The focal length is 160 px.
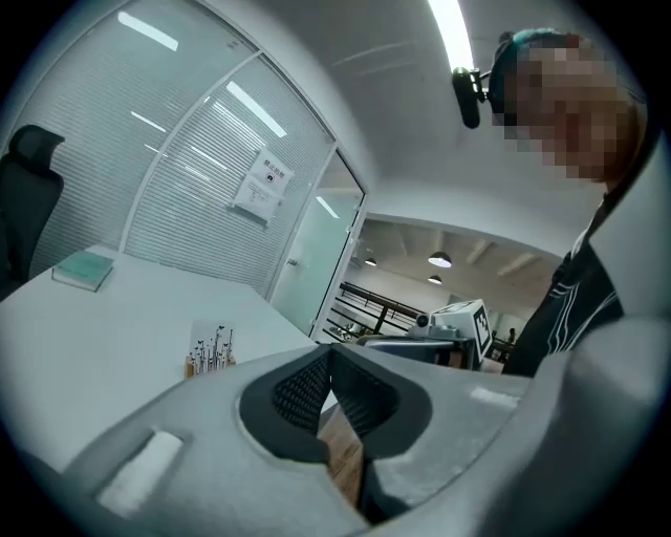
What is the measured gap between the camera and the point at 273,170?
3.407 feet

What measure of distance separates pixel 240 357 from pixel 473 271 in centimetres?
662.7

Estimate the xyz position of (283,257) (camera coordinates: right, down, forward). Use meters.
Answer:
(-0.440, -0.087, 1.355)

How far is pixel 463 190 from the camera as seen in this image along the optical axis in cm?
166.4

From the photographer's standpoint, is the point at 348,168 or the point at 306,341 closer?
the point at 306,341

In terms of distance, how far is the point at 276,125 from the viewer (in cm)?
92.0

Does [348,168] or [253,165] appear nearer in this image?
[253,165]

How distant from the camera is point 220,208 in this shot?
850 mm

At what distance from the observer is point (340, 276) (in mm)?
2153

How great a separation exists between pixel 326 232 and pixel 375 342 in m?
2.023

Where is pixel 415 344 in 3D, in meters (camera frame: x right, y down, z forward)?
(0.077, 0.073, 0.131)

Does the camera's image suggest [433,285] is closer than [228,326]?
No

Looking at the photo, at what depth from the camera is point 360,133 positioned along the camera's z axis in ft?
5.510

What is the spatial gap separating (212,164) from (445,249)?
18.900 feet

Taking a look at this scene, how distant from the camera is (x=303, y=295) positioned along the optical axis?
2.165 m

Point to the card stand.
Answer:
(209,351)

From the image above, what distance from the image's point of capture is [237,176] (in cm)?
86.6

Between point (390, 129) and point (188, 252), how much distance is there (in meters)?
2.992
